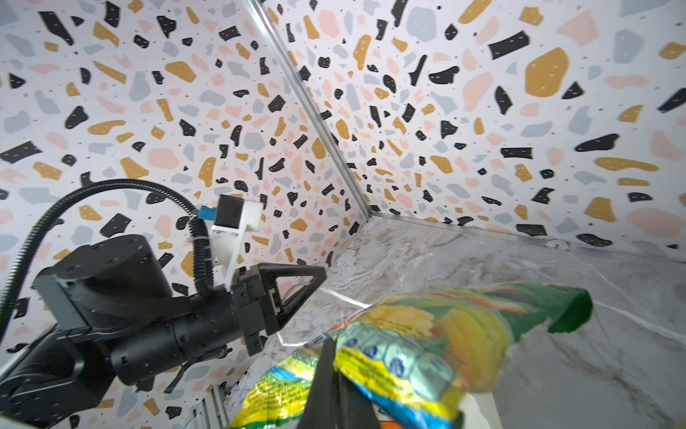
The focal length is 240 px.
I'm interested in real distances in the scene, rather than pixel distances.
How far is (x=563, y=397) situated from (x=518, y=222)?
33.0 cm

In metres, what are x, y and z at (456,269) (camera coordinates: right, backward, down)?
(0.284, -0.578, 0.129)

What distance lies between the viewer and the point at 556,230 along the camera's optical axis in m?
0.514

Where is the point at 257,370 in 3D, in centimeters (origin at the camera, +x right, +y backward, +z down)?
(-22.6, -67.1, 41.2)

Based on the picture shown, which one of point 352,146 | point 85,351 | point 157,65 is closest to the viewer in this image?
point 85,351

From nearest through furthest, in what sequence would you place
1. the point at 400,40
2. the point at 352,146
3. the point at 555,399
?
the point at 555,399
the point at 400,40
the point at 352,146

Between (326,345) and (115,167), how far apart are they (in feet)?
2.255

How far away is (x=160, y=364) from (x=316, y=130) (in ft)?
2.344

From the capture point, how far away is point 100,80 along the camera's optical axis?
51.2 centimetres

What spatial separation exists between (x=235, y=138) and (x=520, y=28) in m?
0.645

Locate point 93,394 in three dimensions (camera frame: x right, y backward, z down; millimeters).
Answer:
(-203, -199, 142)

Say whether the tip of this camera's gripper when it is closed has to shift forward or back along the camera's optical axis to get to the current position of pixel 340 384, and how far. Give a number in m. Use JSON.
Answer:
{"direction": "back", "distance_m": 0.025}

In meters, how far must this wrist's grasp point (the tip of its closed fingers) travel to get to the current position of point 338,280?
0.681

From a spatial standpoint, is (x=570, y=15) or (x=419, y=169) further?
(x=419, y=169)

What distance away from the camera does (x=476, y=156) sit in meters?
0.528

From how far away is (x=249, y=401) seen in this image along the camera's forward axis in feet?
0.343

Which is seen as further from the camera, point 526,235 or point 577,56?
point 526,235

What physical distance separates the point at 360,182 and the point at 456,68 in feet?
1.605

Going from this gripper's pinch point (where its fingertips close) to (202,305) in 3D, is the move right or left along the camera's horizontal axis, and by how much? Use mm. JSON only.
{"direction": "left", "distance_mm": 132}

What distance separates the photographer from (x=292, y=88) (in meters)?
0.746

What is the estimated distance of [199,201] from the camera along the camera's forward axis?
643mm

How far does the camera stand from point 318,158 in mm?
828

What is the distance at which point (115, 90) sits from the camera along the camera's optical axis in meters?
0.527

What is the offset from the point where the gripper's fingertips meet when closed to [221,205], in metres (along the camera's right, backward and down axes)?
(-0.117, -0.151, -0.057)

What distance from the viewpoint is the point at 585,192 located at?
433 millimetres

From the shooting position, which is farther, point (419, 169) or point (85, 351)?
point (419, 169)

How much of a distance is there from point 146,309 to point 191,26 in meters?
0.670
